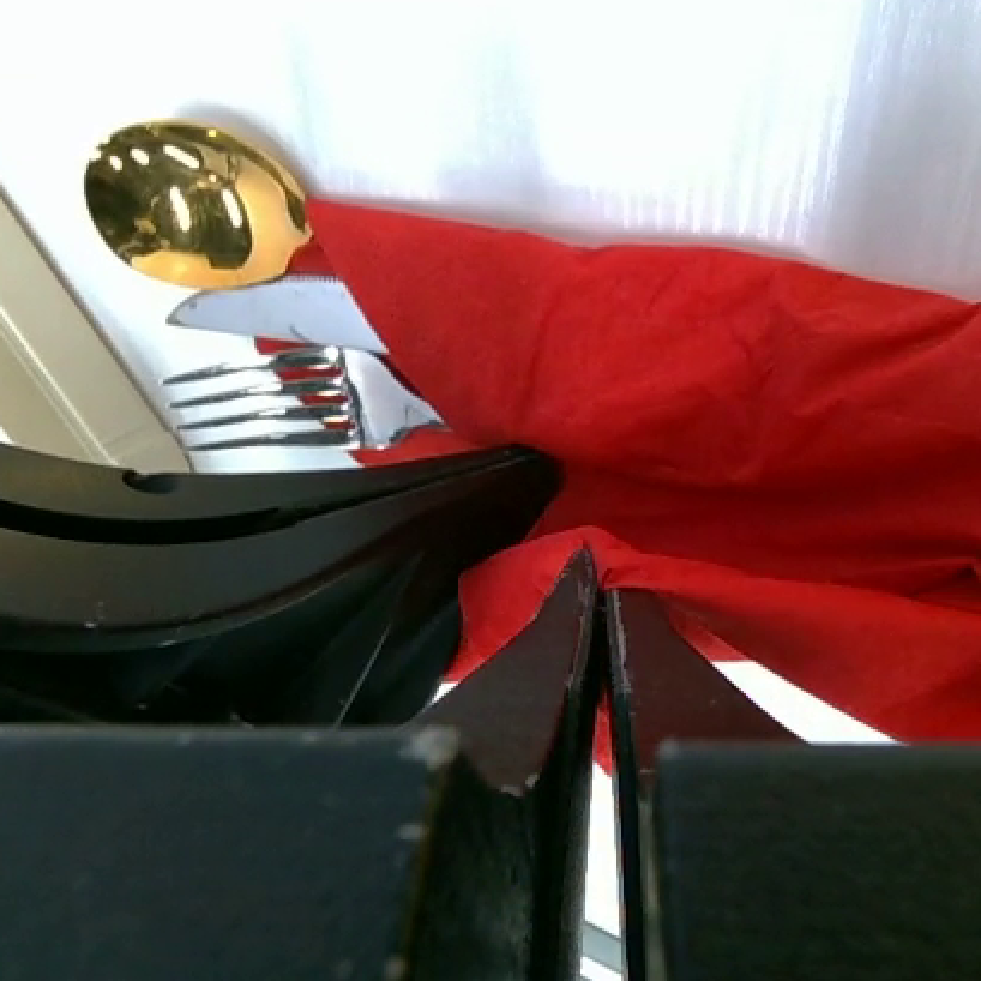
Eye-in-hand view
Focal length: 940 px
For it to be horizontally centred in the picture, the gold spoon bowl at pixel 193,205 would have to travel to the right.
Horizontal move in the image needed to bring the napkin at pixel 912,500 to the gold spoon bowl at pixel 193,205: left.
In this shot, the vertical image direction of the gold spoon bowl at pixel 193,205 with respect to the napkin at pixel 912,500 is up.
